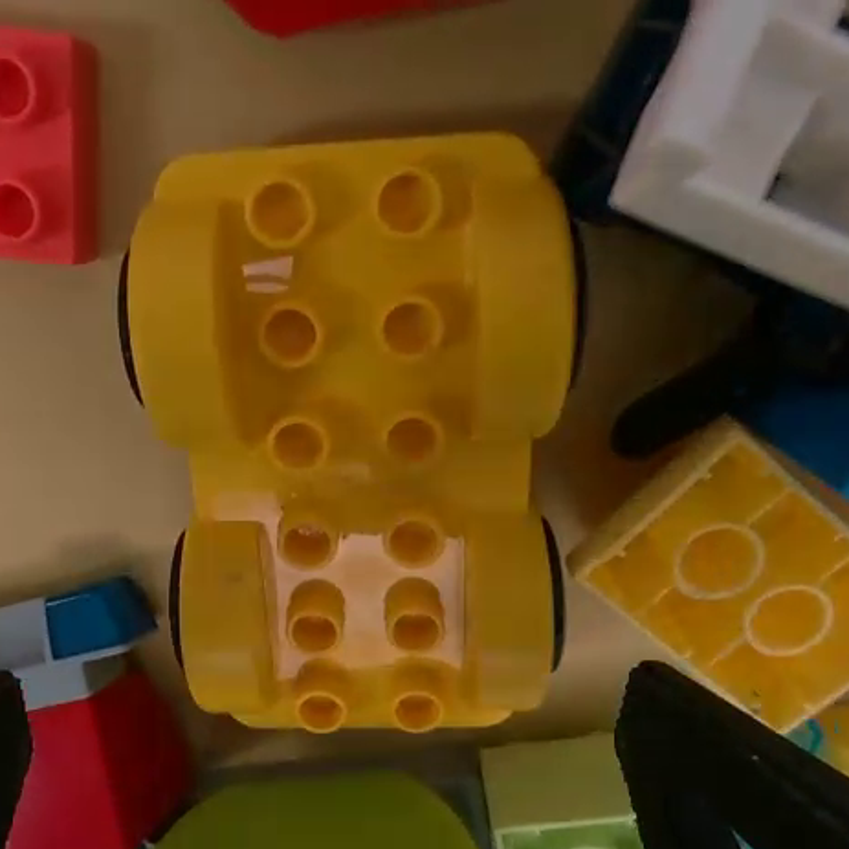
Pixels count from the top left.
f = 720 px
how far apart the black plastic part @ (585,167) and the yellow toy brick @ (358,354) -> About 4.0 centimetres.
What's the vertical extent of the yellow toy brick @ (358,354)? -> About 3.0 centimetres.
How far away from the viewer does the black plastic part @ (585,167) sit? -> About 9.6 centimetres.
